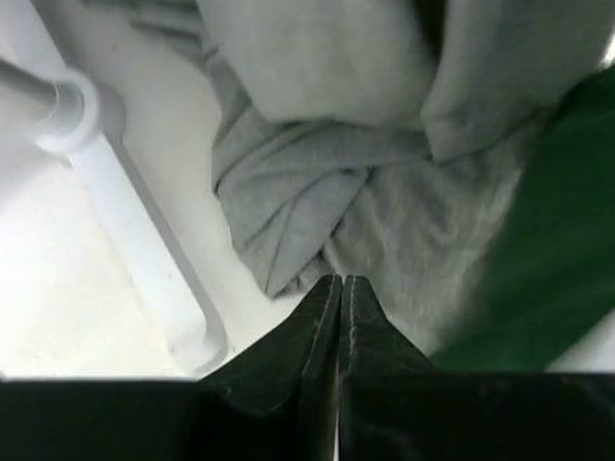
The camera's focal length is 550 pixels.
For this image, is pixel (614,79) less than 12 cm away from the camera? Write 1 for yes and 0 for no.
0
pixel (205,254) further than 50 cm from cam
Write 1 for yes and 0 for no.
0
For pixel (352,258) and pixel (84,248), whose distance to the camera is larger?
Pixel (84,248)
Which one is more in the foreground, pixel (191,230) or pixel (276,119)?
Pixel (276,119)
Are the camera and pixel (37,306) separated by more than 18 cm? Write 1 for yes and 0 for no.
1
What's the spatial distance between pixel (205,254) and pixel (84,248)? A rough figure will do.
About 9 cm
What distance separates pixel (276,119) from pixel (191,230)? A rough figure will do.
About 10 cm
